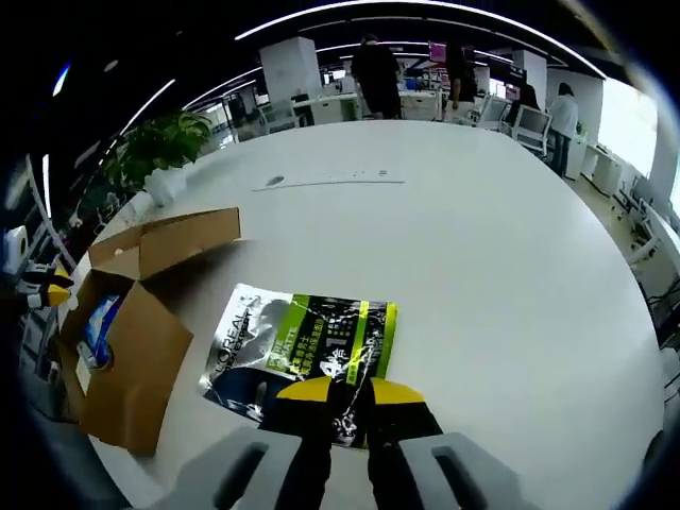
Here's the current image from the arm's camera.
### dist point (241, 116) to point (383, 369) in inches?
Approx. 249 inches.

### Of point (530, 182) and point (345, 267), which sits deeper in the scene?
Point (530, 182).

### Next: point (383, 369) or point (197, 201), which is closer to the camera?
Point (383, 369).

